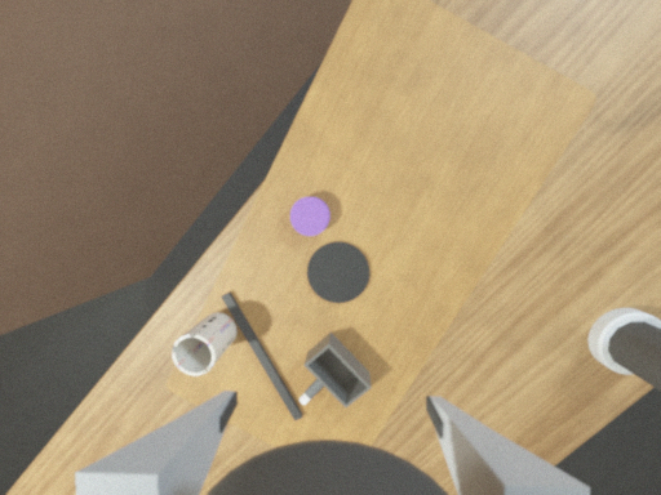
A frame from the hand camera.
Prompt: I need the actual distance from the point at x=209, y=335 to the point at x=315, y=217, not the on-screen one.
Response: roughly 211 millimeters

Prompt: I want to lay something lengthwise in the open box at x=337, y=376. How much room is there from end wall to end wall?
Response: roughly 80 millimeters

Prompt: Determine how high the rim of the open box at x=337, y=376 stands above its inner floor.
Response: roughly 36 millimeters

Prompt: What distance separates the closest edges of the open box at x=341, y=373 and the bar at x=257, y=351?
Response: roughly 59 millimeters

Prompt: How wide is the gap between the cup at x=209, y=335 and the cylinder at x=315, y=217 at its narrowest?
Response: roughly 175 millimeters

